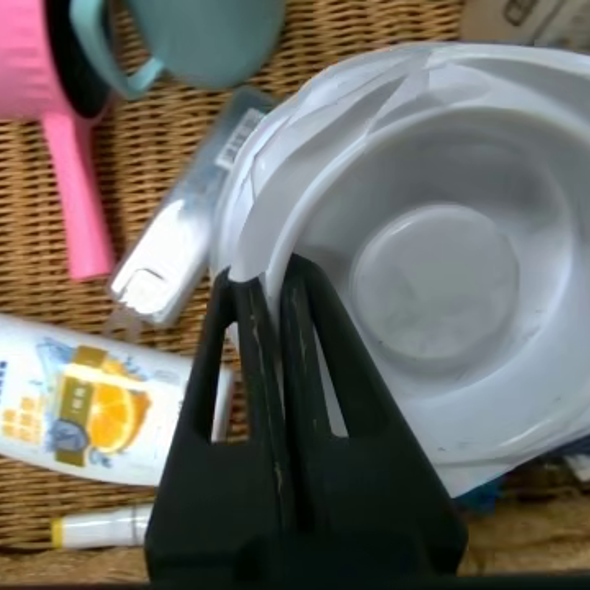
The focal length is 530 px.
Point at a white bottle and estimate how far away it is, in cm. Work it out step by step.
Pixel: (59, 395)
Opposite edges: (2, 452), (32, 323)
Size in pixels = sqrt((32 - 2)**2 + (452 - 323)**2) = 132 px
Physical size ~ 5.6 cm
Depth = focal length * physical size / size in pixels = 530 * 5.6 / 132 = 22.5 cm
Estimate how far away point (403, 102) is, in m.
0.108
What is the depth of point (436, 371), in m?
0.136
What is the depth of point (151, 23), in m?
0.229
